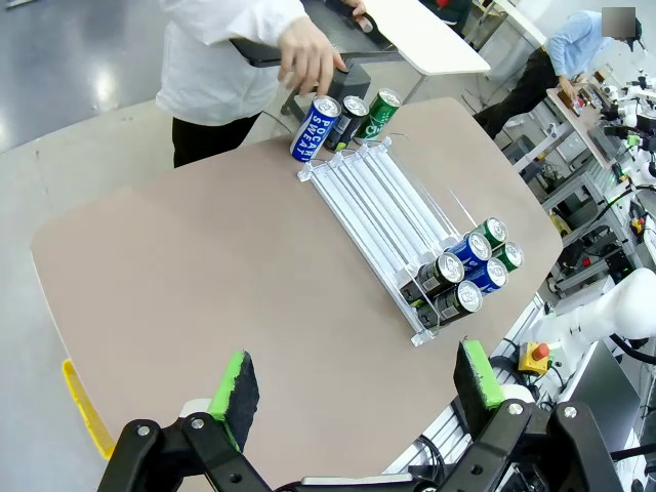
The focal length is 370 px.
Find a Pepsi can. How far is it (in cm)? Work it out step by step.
Position in the image: (473, 250)
Opposite edges: (462, 238), (481, 264)
Size in pixels = √((481 - 462)² + (264 - 238)²) = 32 px
True size ≈ 5.4 cm
Depth = focal length · true size / size in pixels = 370 · 5.4 / 32 = 62.4 cm
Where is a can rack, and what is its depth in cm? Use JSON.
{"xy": [397, 226], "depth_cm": 72.3}
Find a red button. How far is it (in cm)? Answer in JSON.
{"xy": [540, 353], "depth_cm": 82.7}
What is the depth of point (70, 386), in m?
0.985
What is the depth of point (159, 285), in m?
0.499
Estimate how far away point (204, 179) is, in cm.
59.7
